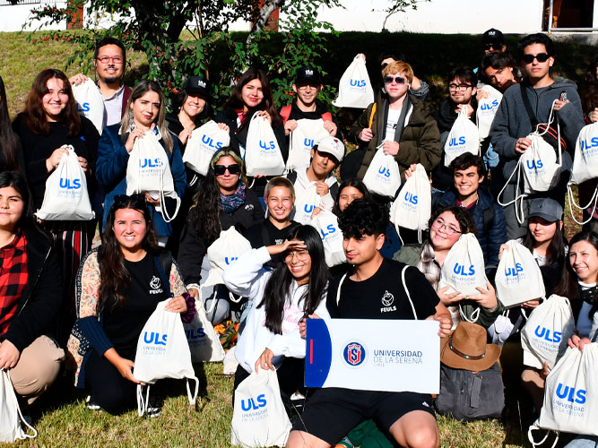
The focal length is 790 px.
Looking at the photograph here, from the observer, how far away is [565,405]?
399cm

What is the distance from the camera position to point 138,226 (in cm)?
494

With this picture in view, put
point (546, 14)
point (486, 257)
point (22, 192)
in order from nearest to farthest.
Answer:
point (22, 192) < point (486, 257) < point (546, 14)

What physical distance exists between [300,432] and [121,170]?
246 cm

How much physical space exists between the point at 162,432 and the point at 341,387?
121 cm

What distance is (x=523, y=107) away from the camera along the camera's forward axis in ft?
20.0

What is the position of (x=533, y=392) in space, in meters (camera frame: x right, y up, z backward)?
(1.46, -1.05, -4.88)

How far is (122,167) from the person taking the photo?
225 inches

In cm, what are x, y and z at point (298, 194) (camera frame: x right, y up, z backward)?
(-1, 23, -627)

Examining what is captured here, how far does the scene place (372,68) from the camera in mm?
13048

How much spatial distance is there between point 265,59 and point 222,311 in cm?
327

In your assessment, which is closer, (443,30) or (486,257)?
(486,257)

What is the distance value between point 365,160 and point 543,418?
117 inches

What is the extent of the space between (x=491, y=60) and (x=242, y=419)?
156 inches

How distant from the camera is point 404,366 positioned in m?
4.24

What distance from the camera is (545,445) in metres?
4.61

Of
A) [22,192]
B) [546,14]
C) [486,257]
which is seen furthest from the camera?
[546,14]

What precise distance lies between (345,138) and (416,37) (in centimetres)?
386

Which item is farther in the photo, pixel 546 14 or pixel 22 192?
pixel 546 14

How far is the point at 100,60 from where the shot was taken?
613 cm

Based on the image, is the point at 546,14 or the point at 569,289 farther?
the point at 546,14

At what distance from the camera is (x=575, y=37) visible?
46.1 feet

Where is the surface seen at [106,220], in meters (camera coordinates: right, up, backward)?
(-1.26, 0.02, -5.14)
